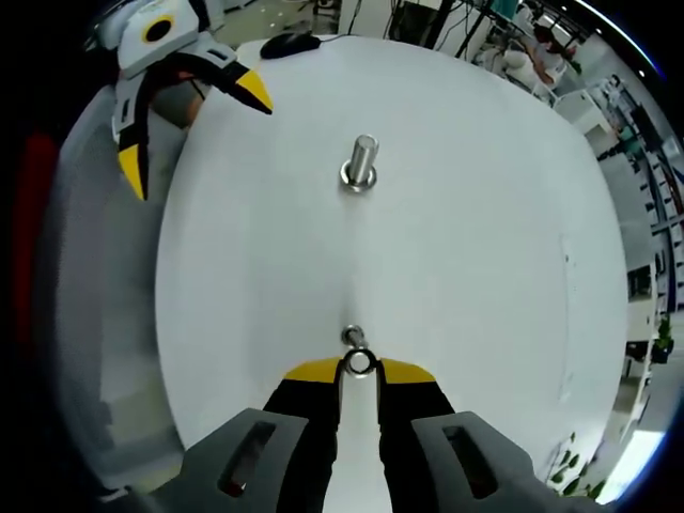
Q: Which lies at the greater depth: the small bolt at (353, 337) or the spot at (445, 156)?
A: spot at (445, 156)
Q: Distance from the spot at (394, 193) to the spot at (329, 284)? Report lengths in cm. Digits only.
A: 11.6
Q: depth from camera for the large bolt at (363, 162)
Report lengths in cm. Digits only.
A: 17.6
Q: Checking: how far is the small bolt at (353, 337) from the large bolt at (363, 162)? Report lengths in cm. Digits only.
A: 14.8
